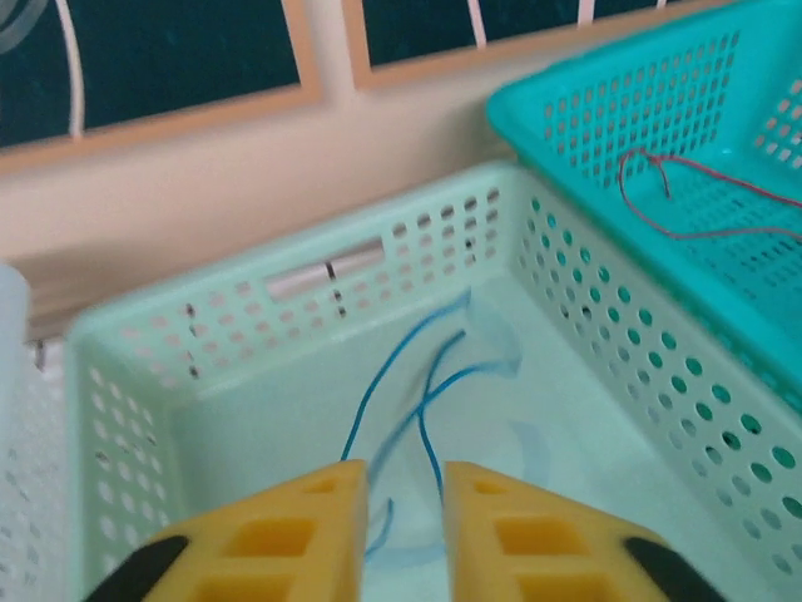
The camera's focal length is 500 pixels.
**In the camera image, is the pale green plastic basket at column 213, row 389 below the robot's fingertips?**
No.

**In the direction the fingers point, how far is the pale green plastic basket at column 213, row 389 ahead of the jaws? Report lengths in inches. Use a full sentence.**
Only counting the approach direction, the pale green plastic basket at column 213, row 389 is forward of the fingertip plane by 6.7 in.

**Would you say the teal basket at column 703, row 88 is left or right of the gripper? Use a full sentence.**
The side of the gripper that the teal basket at column 703, row 88 is on is the right.

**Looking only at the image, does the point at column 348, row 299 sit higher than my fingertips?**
Yes.

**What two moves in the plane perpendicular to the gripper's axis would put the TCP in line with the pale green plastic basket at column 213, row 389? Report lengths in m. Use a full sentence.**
The in-plane displacement from the gripper axis to the pale green plastic basket at column 213, row 389 amounts to 0.112 m to the left and 0.103 m down.

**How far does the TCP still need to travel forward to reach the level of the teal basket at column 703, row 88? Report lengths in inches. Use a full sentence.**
Along the tool axis, the teal basket at column 703, row 88 sits beyond the tool tip by 12.5 in.

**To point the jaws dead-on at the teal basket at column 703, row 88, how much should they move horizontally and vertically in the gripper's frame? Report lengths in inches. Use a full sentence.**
The sideways and vertical offset from the gripper's axis to the teal basket at column 703, row 88 is 8.5 in to the right and 2.1 in up.

